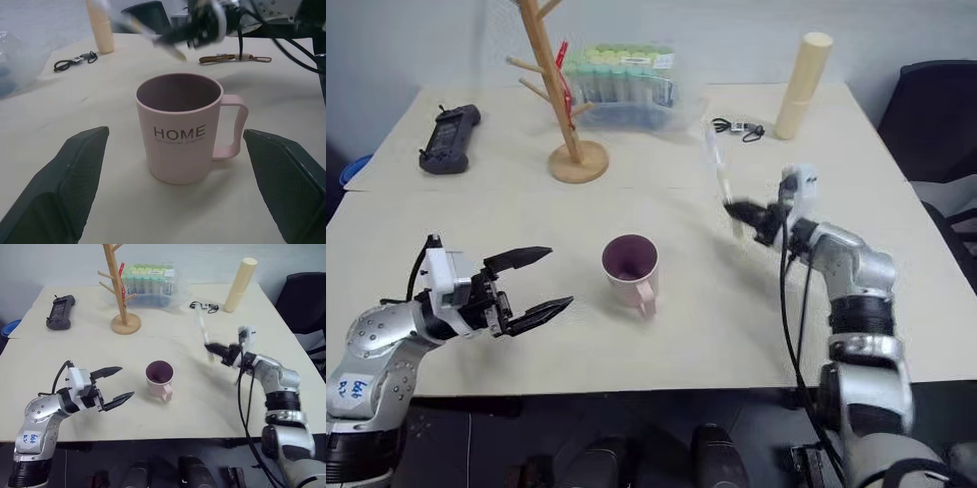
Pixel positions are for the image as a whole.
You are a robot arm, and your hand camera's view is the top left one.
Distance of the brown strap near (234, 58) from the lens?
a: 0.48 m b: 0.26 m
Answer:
a
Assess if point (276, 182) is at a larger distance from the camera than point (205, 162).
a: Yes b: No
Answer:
b
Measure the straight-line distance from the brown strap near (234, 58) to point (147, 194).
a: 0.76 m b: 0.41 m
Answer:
b
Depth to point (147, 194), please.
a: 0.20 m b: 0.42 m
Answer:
a
